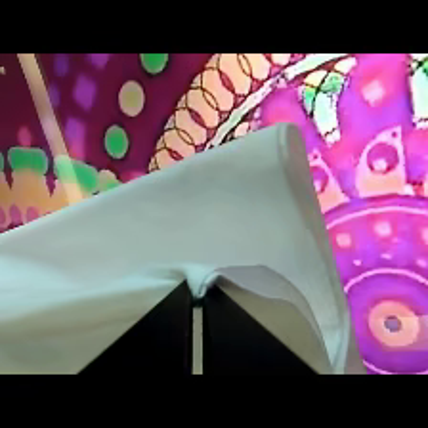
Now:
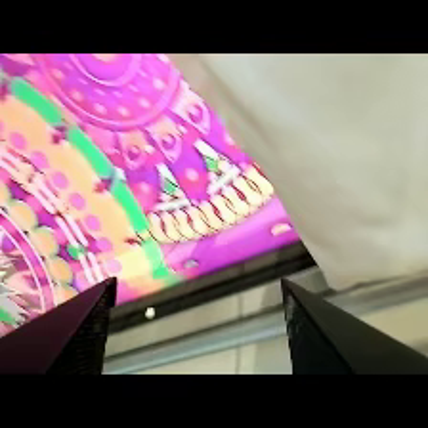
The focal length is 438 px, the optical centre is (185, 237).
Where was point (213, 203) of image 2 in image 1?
out of view
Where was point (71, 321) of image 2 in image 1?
on the gripper
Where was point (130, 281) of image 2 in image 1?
out of view
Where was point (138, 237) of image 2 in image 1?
out of view
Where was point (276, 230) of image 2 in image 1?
out of view
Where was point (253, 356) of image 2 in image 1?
out of view
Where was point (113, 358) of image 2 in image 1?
out of view
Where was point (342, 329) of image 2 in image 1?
on the gripper
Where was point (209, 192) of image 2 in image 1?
out of view
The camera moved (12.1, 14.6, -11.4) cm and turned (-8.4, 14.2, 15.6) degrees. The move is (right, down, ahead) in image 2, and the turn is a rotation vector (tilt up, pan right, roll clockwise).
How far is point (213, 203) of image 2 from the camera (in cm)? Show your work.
In image 1: out of view, so can't triangulate
Estimated depth ≈ 43.3 cm
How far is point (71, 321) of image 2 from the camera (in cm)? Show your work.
In image 1: it moves with the camera, so can't triangulate
Estimated depth ≈ 12.5 cm
